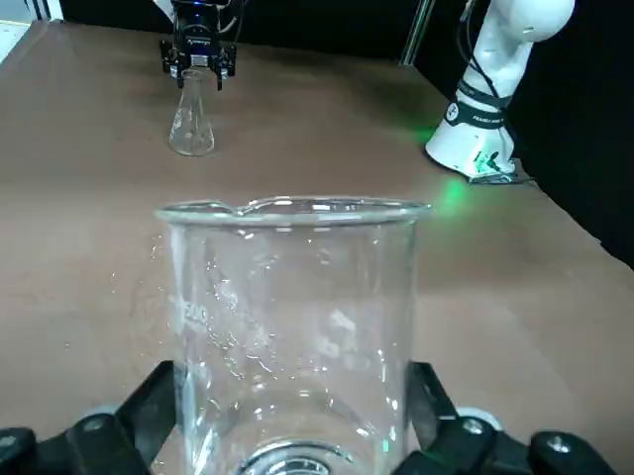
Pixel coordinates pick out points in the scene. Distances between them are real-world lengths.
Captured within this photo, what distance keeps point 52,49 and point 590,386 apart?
1.336 m

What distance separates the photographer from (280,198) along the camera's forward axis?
26.79 inches

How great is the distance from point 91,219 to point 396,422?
1.833 ft

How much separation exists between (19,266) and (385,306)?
51.9 centimetres

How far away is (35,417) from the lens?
0.376m

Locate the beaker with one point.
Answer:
(295,317)

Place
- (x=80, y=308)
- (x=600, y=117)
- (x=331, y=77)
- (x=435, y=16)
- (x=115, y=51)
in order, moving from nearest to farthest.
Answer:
(x=80, y=308) < (x=600, y=117) < (x=115, y=51) < (x=331, y=77) < (x=435, y=16)

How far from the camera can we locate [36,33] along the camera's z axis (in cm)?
102.3

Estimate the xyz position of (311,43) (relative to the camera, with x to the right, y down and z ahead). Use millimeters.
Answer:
(-25, -693, 1323)

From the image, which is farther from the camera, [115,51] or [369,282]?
[115,51]

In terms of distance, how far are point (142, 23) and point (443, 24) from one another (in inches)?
37.72

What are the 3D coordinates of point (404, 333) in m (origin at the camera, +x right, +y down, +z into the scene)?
(0.048, 0.051, 0.214)

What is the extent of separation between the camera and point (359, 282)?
17.8 cm

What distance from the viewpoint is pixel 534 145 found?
93.4 centimetres

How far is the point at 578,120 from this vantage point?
2.710ft

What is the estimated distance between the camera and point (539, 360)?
0.541 metres

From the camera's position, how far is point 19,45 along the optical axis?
3.122 feet

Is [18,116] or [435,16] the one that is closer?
[18,116]
